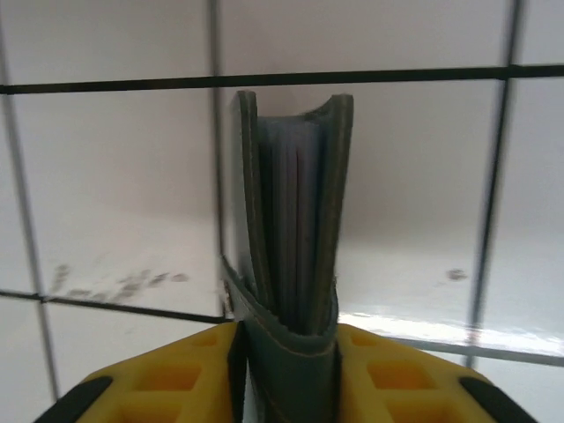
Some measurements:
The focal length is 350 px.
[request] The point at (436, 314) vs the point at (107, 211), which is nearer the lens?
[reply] the point at (436, 314)
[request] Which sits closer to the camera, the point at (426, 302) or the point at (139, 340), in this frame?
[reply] the point at (426, 302)
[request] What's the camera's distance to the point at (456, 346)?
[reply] 13.2 cm
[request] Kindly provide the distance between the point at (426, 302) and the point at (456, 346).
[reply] 2.1 cm
